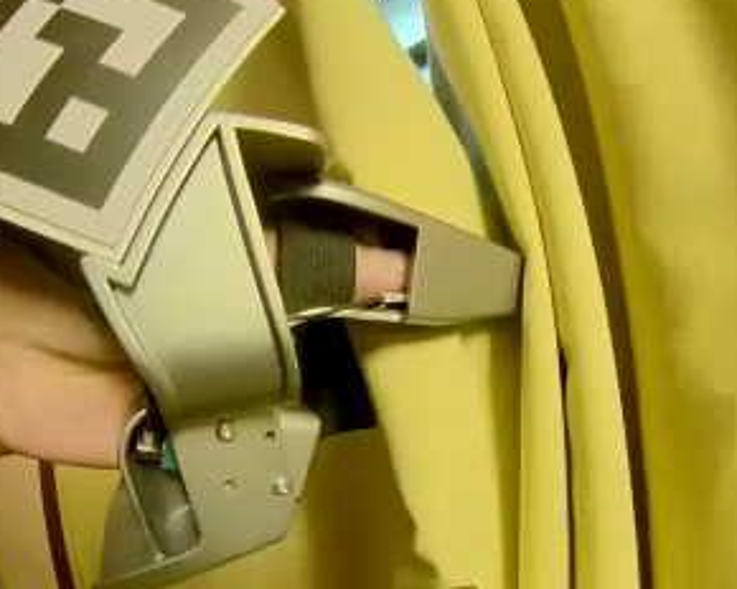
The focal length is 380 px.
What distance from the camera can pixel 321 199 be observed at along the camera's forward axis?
100 millimetres

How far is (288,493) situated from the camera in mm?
98

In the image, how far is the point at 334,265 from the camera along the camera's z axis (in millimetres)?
106

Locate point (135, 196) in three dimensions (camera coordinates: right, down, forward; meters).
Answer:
(-0.044, -0.019, 0.072)

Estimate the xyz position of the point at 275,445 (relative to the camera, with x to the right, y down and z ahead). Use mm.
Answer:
(-26, 39, 98)

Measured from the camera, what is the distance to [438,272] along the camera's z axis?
114 millimetres

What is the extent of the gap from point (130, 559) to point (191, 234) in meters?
0.091

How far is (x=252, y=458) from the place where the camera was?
0.311 feet

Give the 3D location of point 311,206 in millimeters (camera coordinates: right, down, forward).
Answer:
(-15, -22, 103)

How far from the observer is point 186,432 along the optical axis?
0.286ft

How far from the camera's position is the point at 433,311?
11.5 cm

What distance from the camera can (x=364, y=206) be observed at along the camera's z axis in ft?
0.341

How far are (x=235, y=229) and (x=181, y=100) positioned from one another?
0.027m

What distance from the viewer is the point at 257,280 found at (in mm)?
80
